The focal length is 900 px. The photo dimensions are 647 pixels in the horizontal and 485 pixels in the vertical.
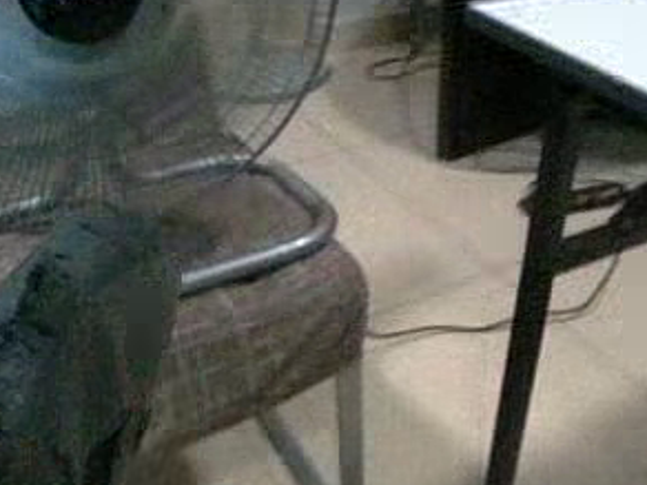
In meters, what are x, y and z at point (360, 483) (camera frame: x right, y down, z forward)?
(0.040, 0.255, 0.976)

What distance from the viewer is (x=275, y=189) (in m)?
0.930

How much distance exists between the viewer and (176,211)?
90.2 cm

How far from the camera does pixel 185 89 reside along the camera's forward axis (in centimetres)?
77.0

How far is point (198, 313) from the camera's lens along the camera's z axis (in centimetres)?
79.4

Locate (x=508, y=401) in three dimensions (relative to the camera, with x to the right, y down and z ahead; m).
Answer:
(0.171, 0.147, 0.832)

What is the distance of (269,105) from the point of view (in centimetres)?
81.0

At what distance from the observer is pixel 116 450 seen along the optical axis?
8.7 centimetres

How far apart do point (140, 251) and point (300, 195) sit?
81.7cm

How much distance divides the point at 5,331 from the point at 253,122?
0.744 m

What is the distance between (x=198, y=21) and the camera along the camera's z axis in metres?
0.737

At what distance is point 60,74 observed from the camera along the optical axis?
70.4 centimetres

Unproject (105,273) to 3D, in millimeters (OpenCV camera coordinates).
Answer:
(-20, 3, 87)

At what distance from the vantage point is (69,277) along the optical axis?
3.26 inches

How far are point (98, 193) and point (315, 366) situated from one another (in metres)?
0.253
